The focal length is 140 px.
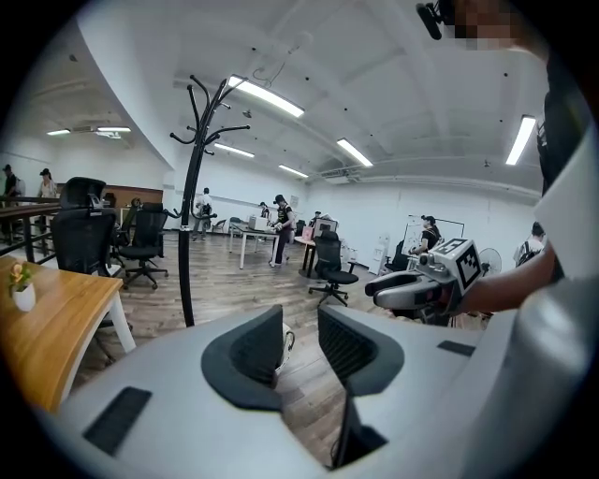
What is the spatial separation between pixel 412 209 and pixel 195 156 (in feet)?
14.526

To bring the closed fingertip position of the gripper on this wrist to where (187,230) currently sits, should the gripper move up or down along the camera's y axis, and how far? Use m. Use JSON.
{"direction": "up", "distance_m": 0.093}

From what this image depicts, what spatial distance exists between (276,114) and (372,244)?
4268mm

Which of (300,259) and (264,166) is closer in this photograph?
(300,259)

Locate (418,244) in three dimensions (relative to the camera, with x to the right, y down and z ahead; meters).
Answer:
(2.497, 0.108, 2.447)

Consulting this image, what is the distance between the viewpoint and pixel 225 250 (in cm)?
339.0

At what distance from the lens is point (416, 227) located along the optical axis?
2.504m

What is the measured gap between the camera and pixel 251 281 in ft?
7.093

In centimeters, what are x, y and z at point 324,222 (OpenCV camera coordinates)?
(46.3, -33.2, 265.0)

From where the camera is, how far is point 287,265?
3296 mm

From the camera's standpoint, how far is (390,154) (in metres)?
3.229

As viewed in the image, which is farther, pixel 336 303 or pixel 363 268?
pixel 363 268

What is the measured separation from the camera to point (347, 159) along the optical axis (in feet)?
12.972

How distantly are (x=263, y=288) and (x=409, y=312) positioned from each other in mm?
2063

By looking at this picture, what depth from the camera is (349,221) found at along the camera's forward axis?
469.8cm

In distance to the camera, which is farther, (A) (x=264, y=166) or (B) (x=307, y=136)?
(A) (x=264, y=166)

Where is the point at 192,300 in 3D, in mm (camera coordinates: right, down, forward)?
(-1240, 708, 1315)

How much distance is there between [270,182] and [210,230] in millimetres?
3007

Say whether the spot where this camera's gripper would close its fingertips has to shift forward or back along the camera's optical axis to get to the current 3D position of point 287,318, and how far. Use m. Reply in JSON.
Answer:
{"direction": "forward", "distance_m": 1.359}

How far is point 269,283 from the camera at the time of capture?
2.200 meters

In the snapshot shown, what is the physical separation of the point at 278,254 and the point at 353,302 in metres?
1.829

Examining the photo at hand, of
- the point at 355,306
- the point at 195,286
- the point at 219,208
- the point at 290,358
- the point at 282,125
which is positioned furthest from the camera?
the point at 219,208

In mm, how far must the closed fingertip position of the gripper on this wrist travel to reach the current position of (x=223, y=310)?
1664

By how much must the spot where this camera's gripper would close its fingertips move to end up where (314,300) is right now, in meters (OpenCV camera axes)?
(0.210, 0.847, 1.850)

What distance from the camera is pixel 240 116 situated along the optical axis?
2649mm

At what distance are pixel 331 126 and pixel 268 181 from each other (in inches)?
131.97

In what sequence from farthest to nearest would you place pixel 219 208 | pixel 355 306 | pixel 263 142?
pixel 219 208 → pixel 263 142 → pixel 355 306
